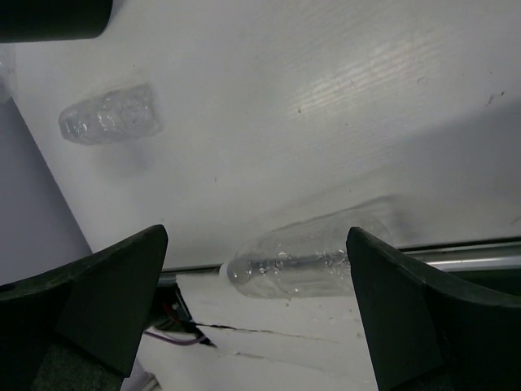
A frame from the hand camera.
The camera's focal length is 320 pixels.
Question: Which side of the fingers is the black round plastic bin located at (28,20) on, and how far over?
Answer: left 24.6 centimetres

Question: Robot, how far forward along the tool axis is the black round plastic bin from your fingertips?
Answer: 26.7 centimetres

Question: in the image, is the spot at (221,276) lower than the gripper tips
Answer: yes

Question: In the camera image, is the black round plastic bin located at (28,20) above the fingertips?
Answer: yes

